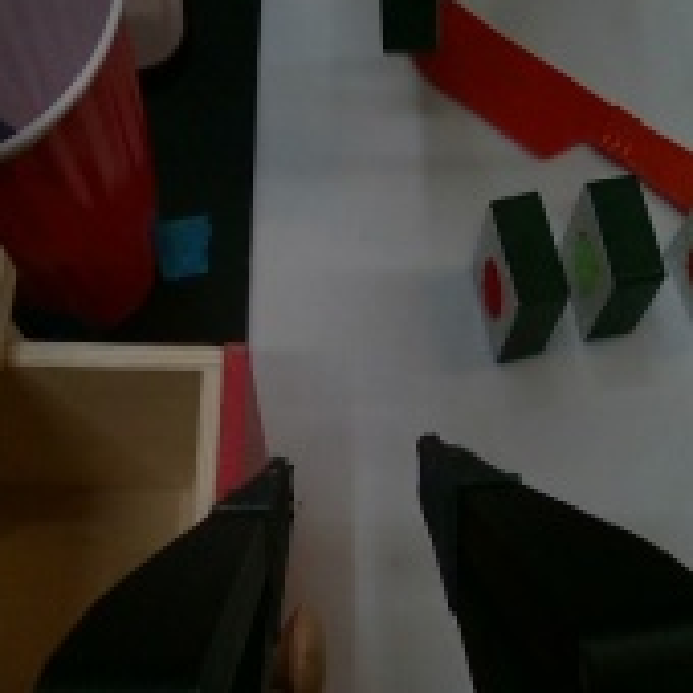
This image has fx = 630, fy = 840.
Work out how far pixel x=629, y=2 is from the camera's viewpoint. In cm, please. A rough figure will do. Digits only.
31

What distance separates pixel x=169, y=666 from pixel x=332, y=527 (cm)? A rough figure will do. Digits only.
15

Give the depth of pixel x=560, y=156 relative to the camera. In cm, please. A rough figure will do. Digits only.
27

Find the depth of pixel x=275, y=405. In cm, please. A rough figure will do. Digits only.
23

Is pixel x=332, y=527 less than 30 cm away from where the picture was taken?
yes

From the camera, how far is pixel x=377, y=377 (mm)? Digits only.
238

